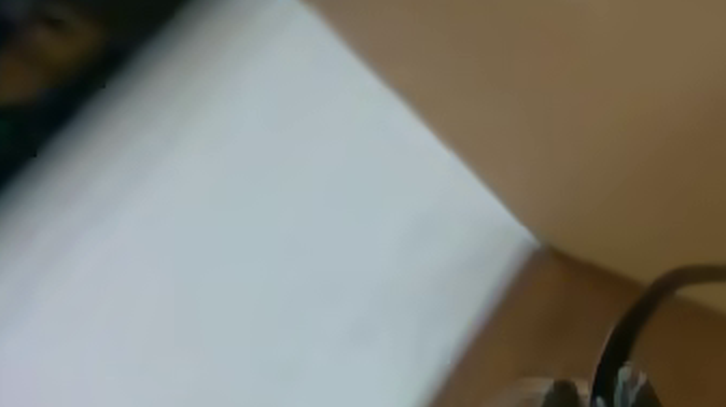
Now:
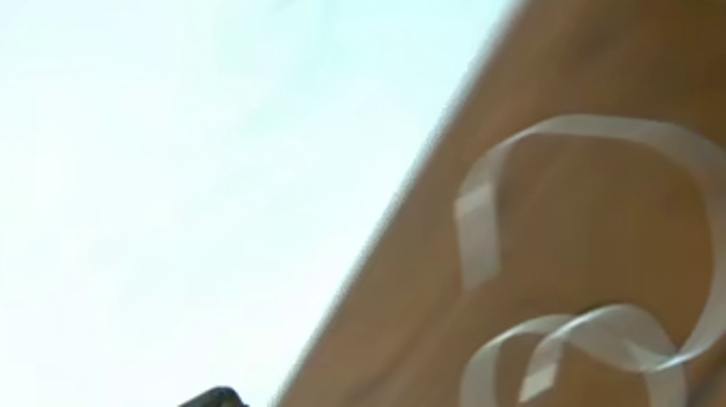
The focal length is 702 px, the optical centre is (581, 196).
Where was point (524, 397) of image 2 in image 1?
out of view
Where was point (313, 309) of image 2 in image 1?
out of view
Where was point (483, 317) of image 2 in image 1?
out of view
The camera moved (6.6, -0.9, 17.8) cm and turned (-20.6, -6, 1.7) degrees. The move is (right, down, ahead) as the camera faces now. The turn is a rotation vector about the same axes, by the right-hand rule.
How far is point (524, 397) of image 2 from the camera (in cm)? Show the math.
Same point in image 1: out of view, so can't triangulate
Depth by eye ≈ 45.0 cm
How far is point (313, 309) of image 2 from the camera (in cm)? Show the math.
Same point in image 1: out of view, so can't triangulate
Depth by eye ≈ 56.9 cm
